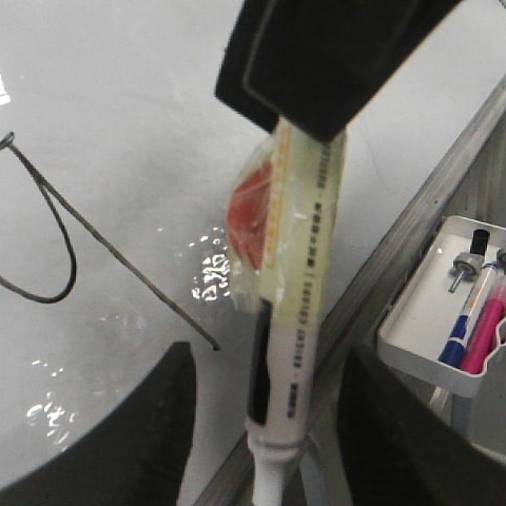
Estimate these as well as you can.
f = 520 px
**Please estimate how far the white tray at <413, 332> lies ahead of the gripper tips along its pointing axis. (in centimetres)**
30.2 cm.

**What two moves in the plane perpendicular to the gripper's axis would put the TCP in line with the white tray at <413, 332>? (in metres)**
Right: 0.133 m, then down: 0.173 m.

